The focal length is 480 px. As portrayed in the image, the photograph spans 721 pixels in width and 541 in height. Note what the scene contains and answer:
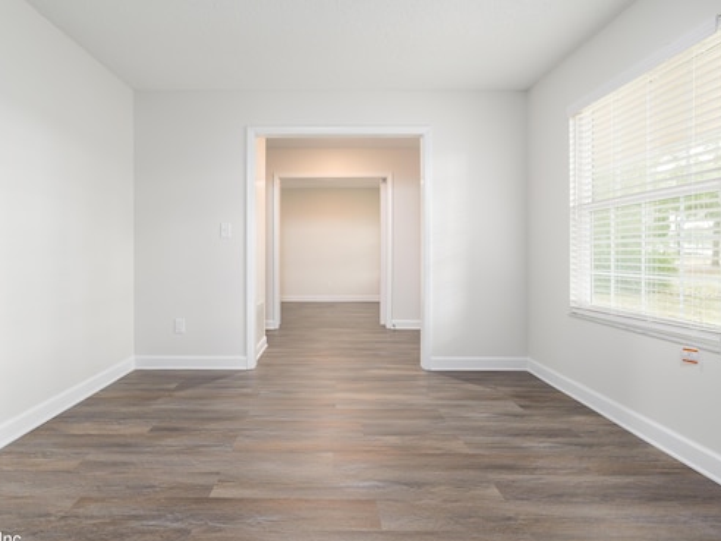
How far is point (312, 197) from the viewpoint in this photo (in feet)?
34.9

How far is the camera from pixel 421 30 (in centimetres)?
303

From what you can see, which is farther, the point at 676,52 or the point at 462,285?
the point at 462,285

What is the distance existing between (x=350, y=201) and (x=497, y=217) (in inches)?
260

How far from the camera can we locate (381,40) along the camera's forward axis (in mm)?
3163

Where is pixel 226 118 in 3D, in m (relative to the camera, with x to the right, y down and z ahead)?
(-1.19, -1.35, 4.14)

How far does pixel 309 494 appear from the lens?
205cm

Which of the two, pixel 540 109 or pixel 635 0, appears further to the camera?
pixel 540 109

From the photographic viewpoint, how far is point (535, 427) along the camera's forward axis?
2.94m

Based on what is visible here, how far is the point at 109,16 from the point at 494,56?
2.60m

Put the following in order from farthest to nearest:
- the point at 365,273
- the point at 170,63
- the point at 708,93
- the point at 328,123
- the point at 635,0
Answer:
the point at 365,273, the point at 328,123, the point at 170,63, the point at 635,0, the point at 708,93

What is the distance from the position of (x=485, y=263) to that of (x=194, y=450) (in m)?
2.88

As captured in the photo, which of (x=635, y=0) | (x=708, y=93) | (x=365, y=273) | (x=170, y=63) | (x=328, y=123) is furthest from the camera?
(x=365, y=273)

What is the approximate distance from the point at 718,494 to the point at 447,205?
2713 mm

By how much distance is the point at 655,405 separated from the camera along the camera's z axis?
8.91ft

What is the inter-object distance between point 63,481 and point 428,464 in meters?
1.68

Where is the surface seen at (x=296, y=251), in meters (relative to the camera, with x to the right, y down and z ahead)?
(-1.43, -0.43, 10.61)

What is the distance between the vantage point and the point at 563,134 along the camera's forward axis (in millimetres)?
3691

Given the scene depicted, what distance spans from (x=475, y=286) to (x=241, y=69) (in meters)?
2.67

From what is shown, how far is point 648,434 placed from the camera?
2.75m

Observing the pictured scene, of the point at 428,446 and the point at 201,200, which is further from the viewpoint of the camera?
the point at 201,200

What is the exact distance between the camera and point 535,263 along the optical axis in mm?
4198

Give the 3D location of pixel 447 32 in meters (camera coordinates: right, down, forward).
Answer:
(0.56, -1.53, 3.09)
